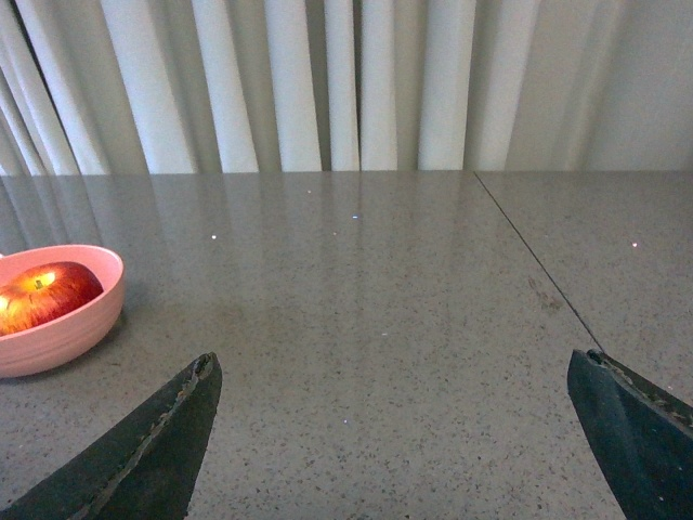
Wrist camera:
The off-center distance of the bowl seen at <33, 351> from the gripper centerline is 21.6 centimeters to the left.
Projected onto the approach axis, the distance from the fingertips to the bowl seen at <33, 351> comes to 13.9 centimeters.
The lateral offset of the apple seen at <51, 289> from the gripper fingertips is 22.8 centimeters to the left.
The approach depth from the fingertips to the apple seen at <51, 289> is about 18.9 centimeters.
